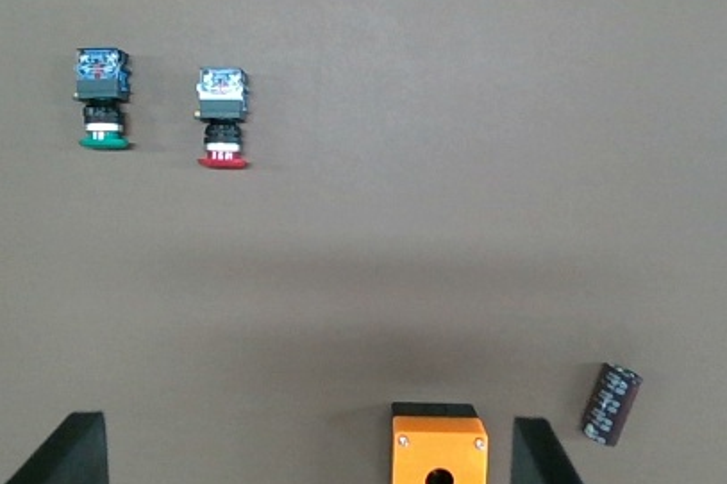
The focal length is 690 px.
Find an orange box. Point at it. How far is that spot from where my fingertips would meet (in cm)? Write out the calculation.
Where the fingertips would meet: at (316, 434), depth ≈ 16.4 cm
Orange box: at (438, 438), depth ≈ 53.9 cm
Forward = object depth − fingertip depth = 53.9 − 16.4 = 37.5 cm
Right of the fingertips ≈ 7.1 cm
Down from the fingertips ≈ 14.0 cm
Straight-line distance = √(forward² + right² + down²) = √(37.5² + 7.1² + 14.0²) = 40.7 cm
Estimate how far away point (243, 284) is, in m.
0.584
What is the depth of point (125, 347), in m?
0.586
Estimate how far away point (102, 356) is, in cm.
58.6
